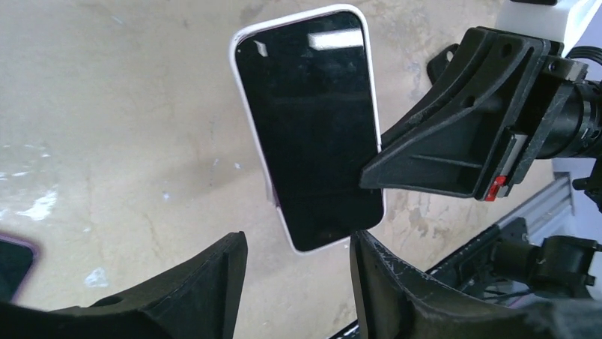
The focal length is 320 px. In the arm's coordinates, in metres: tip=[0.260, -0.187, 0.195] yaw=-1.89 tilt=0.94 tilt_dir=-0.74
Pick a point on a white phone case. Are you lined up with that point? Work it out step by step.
White phone case: at (301, 18)
Where the gripper would land if it went straight down: (213, 208)
Error right in the picture ≈ 0.002 m
Error up in the picture ≈ 0.104 m
Picture right, in the arm's axes = (cos(yaw), sin(yaw)) = (cos(-1.89), sin(-1.89)) = (-0.314, -0.949)
Picture up, in the arm's axes = (-sin(yaw), cos(yaw)) = (0.949, -0.314)
Move = error right × picture right + error up × picture up = 0.002 × (-0.314, -0.949) + 0.104 × (0.949, -0.314) = (0.098, -0.035) m
Goal = tip + move = (0.260, -0.187) + (0.098, -0.035) = (0.358, -0.222) m
Length of the move = √(0.098² + (-0.035)²) = 0.104 m
Lined up (within 0.02 m)? 0.104 ≥ 0.02, so no
